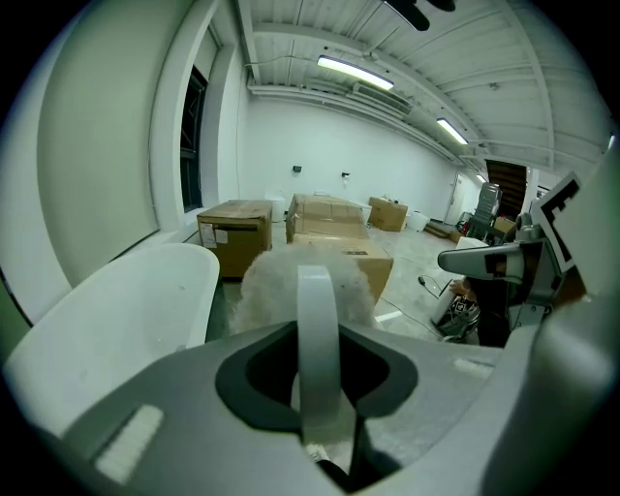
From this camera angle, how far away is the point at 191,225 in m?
0.99

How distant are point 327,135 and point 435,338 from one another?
356.5cm

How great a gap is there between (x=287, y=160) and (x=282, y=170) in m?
0.24

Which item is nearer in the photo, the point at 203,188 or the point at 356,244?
the point at 356,244

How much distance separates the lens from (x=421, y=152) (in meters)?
3.01

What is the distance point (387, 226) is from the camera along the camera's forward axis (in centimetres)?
299.8

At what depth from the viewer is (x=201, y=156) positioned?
125.9cm

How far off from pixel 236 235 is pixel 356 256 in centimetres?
73.2

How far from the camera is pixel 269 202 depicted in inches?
55.35

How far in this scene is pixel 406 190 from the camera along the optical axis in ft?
11.28

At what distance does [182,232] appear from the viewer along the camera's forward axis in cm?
88.0

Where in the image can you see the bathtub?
(127, 311)

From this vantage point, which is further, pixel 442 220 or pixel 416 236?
pixel 442 220

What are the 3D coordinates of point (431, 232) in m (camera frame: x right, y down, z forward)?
(3.627, -0.558, 3.671)

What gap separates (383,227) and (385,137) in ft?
7.21

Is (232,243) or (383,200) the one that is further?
(383,200)

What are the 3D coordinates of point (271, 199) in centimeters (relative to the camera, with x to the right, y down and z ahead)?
(-67.5, -91.3, 242.9)

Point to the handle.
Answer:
[319, 340]

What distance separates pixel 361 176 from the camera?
3101 mm
